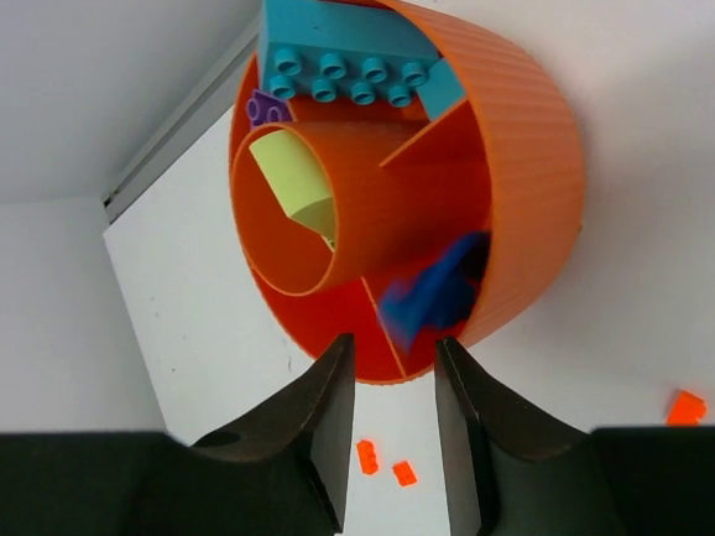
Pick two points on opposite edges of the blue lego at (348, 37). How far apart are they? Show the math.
Real size ≈ 3.3 cm
Endpoints: (343, 95), (352, 6)
Size in the image = √((352 − 343)² + (95 − 6)²) = 89 px
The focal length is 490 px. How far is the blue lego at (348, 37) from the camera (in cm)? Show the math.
Distance from the camera = focal length × real size ÷ size in the image = 490 × 3.3 ÷ 89 = 18.2 cm
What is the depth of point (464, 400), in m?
0.09
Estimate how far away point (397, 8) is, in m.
0.15
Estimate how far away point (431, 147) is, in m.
0.17
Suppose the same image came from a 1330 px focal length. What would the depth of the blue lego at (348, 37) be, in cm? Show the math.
Distance from the camera = focal length × real size ÷ size in the image = 1330 × 3.3 ÷ 89 = 49.3 cm
